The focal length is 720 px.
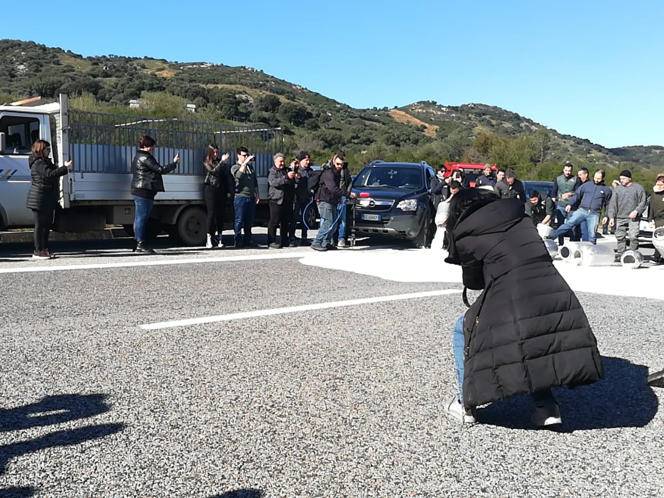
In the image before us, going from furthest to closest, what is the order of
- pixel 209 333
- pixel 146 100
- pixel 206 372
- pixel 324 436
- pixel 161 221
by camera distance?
pixel 146 100 → pixel 161 221 → pixel 209 333 → pixel 206 372 → pixel 324 436

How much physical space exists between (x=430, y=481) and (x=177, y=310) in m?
4.23

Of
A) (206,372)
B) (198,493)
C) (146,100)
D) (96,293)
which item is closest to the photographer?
(198,493)

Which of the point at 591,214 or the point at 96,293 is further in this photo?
the point at 591,214

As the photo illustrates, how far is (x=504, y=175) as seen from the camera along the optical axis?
1513 centimetres

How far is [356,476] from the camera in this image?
11.2ft

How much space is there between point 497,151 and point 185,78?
34346 millimetres

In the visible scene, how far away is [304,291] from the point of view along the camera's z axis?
8603 mm

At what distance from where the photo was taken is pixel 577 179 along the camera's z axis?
50.7 feet

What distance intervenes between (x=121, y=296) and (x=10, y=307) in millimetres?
1176

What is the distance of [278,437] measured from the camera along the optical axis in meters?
3.85

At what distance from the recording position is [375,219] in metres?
14.5

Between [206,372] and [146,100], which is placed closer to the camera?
[206,372]

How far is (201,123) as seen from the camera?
13587 millimetres

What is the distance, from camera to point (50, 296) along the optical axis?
24.8ft

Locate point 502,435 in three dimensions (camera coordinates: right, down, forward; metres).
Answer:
(0.95, 1.04, 4.09)

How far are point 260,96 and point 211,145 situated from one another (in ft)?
201

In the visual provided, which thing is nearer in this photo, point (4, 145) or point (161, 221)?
point (4, 145)

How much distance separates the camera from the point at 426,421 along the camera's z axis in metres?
4.23

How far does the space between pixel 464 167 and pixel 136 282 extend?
2152 centimetres

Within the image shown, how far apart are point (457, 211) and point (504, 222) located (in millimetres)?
273

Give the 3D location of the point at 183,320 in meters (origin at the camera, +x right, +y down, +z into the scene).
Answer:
(-1.38, 0.66, 6.64)

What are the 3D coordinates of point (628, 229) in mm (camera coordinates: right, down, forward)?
(5679, -371, 14051)
